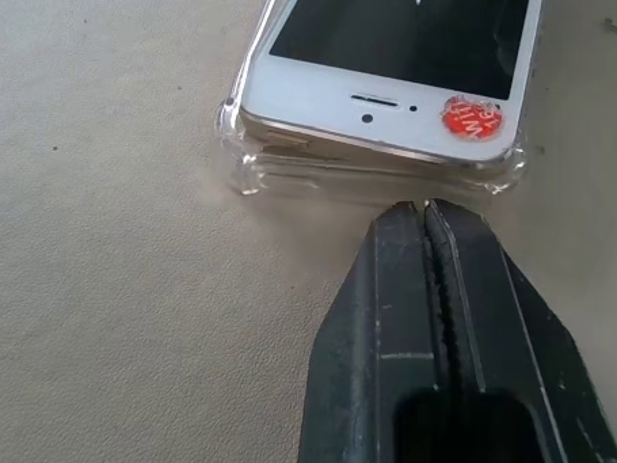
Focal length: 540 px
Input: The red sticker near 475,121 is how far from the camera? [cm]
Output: approx. 10.2 cm
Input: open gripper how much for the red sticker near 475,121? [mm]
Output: approx. 11 mm
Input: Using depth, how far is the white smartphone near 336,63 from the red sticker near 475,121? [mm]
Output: approx. 31 mm
